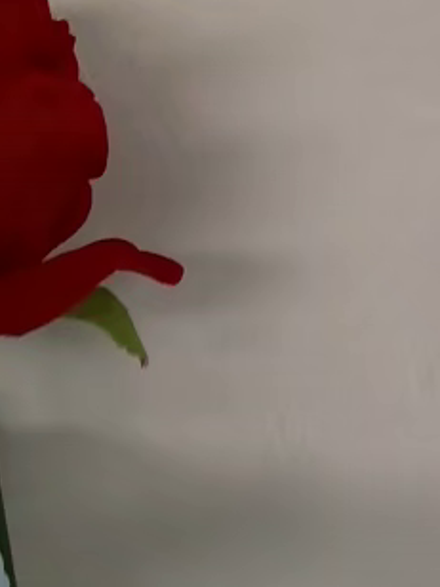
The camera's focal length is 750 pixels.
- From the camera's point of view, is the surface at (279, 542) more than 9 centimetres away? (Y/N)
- Y.
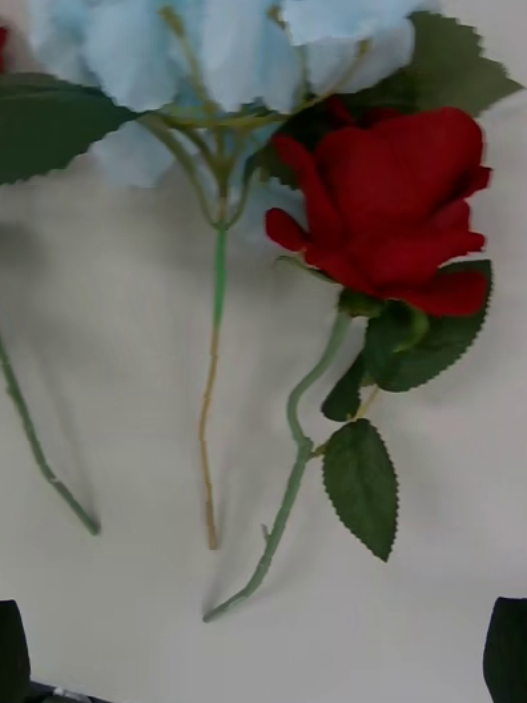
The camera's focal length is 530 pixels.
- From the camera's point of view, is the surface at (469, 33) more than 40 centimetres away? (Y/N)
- N.
